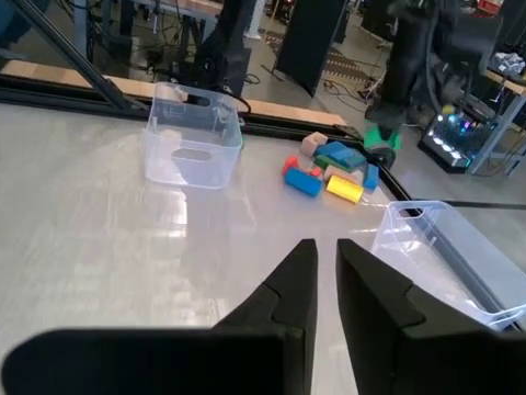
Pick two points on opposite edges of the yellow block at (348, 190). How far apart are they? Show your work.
True span ≈ 6.2 cm
Endpoints: (328, 181), (360, 196)
Span in the image = √((360 - 328)² + (196 - 181)²) = 35 px
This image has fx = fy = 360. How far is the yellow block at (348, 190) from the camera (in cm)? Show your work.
Distance = focal length · true span / span in the image = 360 · 6.2 / 35 = 63.8 cm
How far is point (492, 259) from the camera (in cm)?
51.2
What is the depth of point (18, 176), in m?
0.45
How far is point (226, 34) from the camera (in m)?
0.59
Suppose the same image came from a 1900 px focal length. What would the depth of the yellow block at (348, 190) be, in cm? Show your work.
Distance = focal length · true span / span in the image = 1900 · 6.2 / 35 = 336.6 cm
